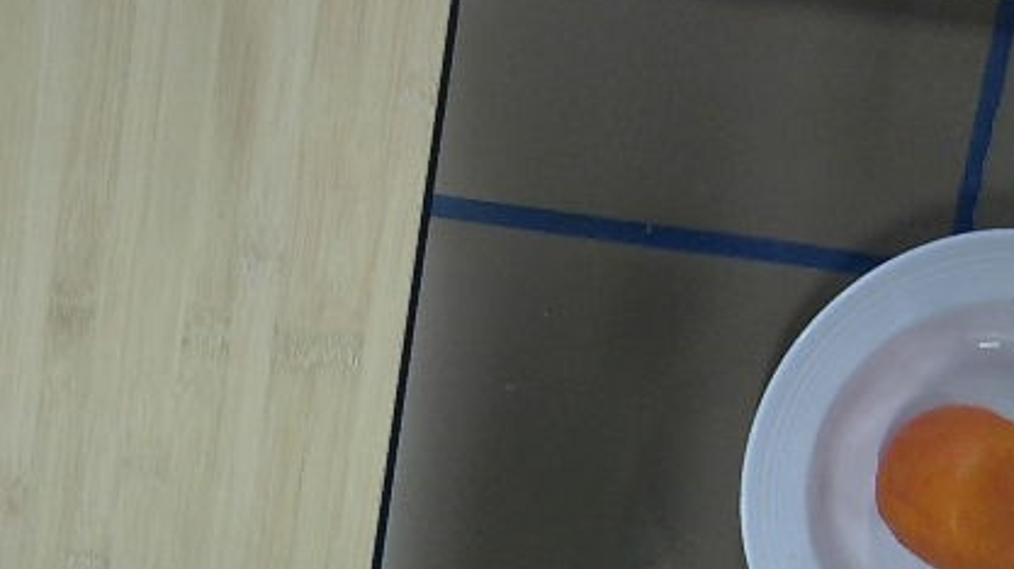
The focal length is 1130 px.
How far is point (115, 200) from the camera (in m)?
0.478
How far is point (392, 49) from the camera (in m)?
0.473
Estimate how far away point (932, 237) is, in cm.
50.2
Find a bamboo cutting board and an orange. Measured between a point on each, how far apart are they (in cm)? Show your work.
Bamboo cutting board: at (134, 156), depth ≈ 47.5 cm
Orange: at (971, 485), depth ≈ 45.1 cm
Offset in the image plane ≈ 36.8 cm
Depth offset = 47.5 - 45.1 = 2.4 cm
Straight-line distance = √(offset in the image plane² + depth offset²) = √(36.8² + 2.4²) = 36.9 cm
